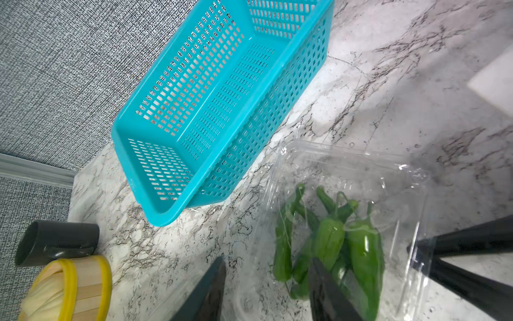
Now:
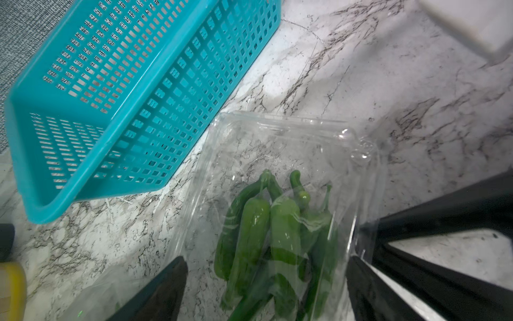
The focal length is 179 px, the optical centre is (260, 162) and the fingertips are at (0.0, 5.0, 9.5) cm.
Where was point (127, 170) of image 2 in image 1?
[209, 186]
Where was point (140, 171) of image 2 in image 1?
[217, 186]
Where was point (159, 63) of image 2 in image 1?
[246, 108]
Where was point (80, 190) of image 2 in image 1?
[188, 202]
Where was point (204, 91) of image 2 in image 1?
[266, 122]
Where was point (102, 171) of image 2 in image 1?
[200, 188]
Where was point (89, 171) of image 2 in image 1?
[195, 189]
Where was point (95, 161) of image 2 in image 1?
[200, 182]
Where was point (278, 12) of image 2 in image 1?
[325, 52]
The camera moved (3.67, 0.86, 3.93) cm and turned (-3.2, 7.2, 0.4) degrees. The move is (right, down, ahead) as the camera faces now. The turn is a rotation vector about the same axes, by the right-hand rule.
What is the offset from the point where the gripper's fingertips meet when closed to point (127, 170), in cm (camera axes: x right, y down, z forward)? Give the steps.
In image 1: (209, 186)
Lens distortion: small
With the camera's turn undone = (209, 186) rotated by (3.2, -7.2, -0.4) degrees = (184, 177)
Disparity in x = 184 - 127 = 57 px
Pixels from centre = 184 - 260 = -76 px
Depth = (focal length × move right - pixels from centre × move ahead) / disparity = (179 × 3.67 - (-76) × 3.93) / 57 = (656.93 - (-298.68)) / 57 = 955.61 / 57 = 16.8 cm
Right of the camera = (x - centre x) × depth / focal length = (127 - 260) × 16.8 / 179 = -12.5 cm
Down from the camera = (y - centre y) × depth / focal length = (170 - 162) × 16.8 / 179 = 0.8 cm
Offset = (right, down, depth) - fingertips = (-12.5, 0.8, 16.8) - (0.0, 5.0, 9.5) = (-12.5, -4.2, 7.3) cm
Between the fingers? no
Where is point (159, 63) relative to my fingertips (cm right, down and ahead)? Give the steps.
In image 1: (246, 108)
Lens distortion: small
With the camera's turn undone = (246, 108) rotated by (3.2, -7.2, -0.4) degrees = (222, 96)
Disparity in x = 222 - 159 = 63 px
Pixels from centre = 222 - 260 = -38 px
Depth = (focal length × move right - pixels from centre × move ahead) / disparity = (179 × 3.67 - (-38) × 3.93) / 63 = (656.93 - (-149.34)) / 63 = 806.27 / 63 = 12.8 cm
Right of the camera ≈ -7.3 cm
Down from the camera ≈ -6.7 cm
Offset = (right, down, depth) - fingertips = (-7.3, -6.7, 12.8) - (0.0, 5.0, 9.5) = (-7.3, -11.7, 3.3) cm
Between the fingers? no
